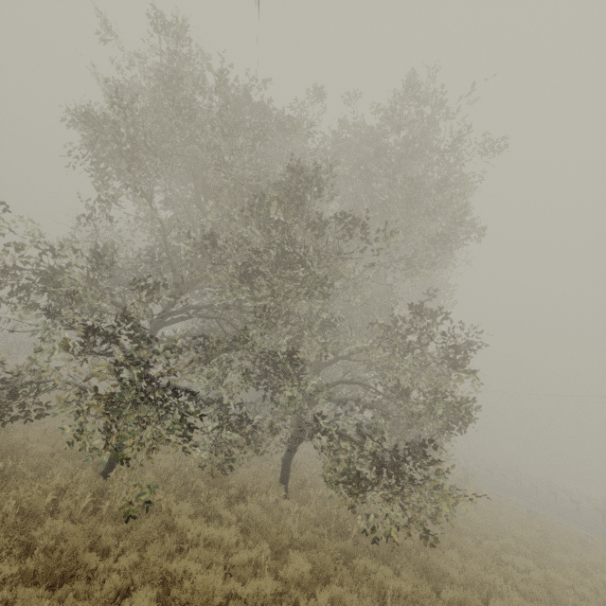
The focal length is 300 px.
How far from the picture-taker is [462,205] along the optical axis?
11102 millimetres

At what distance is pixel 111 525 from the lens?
23.0ft

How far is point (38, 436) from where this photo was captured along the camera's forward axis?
11000 mm

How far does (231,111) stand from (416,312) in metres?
9.01

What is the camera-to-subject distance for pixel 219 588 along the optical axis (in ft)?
17.1

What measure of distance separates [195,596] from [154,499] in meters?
4.18

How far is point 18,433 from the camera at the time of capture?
11.2 metres

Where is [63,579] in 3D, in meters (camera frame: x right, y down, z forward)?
(-4.15, 4.81, 5.26)

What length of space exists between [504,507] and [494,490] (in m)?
7.83

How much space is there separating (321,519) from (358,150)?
45.1 ft

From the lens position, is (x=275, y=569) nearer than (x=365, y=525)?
Yes

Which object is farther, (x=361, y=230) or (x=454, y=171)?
(x=454, y=171)

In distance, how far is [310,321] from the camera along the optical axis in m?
10.1

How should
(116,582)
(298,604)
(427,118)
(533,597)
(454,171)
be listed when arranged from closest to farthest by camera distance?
(116,582), (298,604), (533,597), (427,118), (454,171)

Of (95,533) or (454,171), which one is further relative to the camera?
(454,171)

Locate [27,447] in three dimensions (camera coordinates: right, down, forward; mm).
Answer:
(-8965, 4706, 9875)

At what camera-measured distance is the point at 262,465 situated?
50.0ft

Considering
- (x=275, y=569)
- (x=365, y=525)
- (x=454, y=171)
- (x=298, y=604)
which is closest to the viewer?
(x=298, y=604)

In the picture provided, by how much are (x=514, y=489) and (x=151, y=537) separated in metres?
34.5

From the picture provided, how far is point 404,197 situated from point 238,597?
1211 cm

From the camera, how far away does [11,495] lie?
21.2 feet

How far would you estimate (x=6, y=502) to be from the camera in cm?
602

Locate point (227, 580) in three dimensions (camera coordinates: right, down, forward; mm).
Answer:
(-1497, 5528, 6027)
